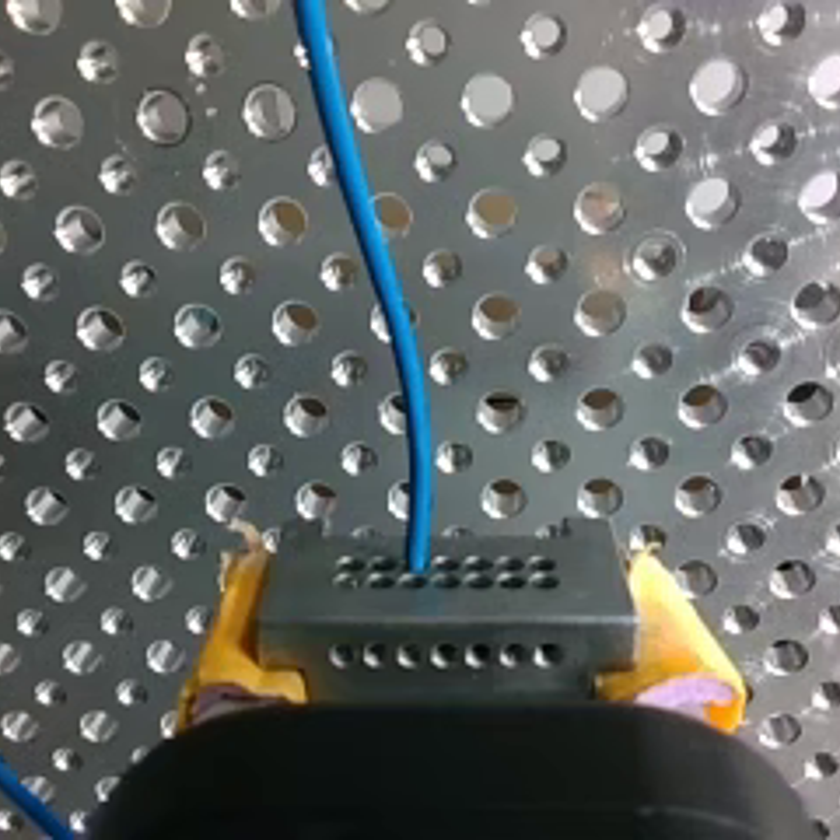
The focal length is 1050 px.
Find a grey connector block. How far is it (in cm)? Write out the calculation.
Pixel: (498, 628)
Edges: (260, 614), (631, 609)
Apparent span = √((631 - 260)² + (614 - 609)²) = 371 px
Real span ≈ 4.2 cm
Distance from the camera = focal length · real span / apparent span = 1050 · 4.2 / 371 = 11.9 cm
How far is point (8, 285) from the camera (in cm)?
21.1
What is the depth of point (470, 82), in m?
0.19
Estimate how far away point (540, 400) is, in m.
0.21
